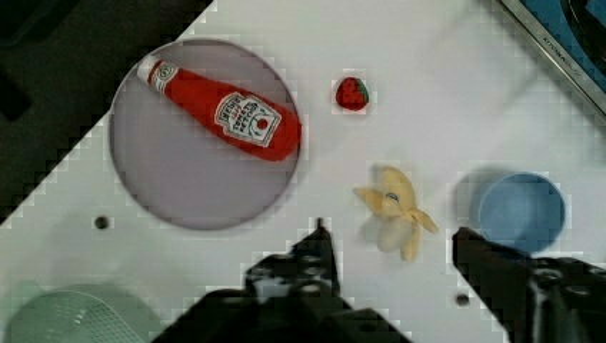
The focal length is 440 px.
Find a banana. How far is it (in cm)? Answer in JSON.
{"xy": [395, 210], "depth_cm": 57.8}
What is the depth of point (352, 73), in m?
0.579
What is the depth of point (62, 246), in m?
0.569
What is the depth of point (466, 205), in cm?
58.2
